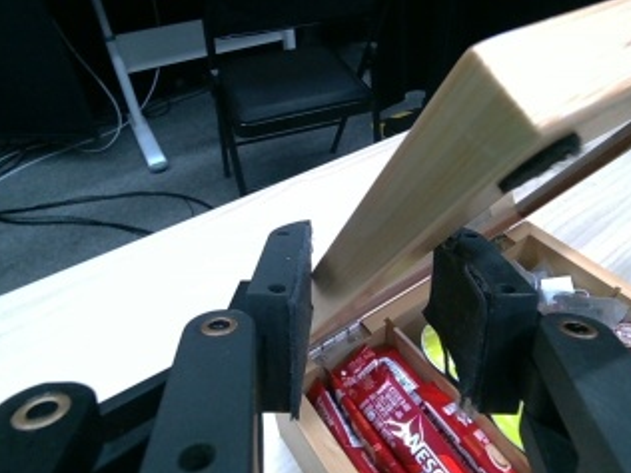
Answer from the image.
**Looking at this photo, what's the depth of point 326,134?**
1.847 m

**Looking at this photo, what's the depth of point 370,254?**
0.090 m

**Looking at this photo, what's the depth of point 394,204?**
0.076 m

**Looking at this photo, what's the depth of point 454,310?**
0.090 m

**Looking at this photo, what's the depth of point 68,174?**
1.725 m

